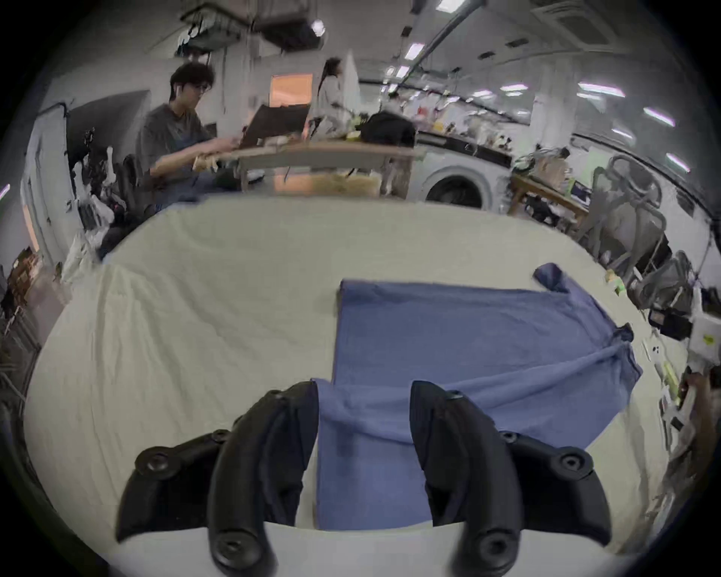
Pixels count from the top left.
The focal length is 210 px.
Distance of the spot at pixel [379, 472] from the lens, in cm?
14.8 cm
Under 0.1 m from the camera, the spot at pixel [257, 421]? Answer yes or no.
Yes
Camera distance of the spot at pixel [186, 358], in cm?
20.3 cm
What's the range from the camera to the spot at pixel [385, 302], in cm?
31.1 cm
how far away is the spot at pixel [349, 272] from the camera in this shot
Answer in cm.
36.1 cm
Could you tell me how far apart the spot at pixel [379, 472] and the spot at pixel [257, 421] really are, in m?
0.159 m
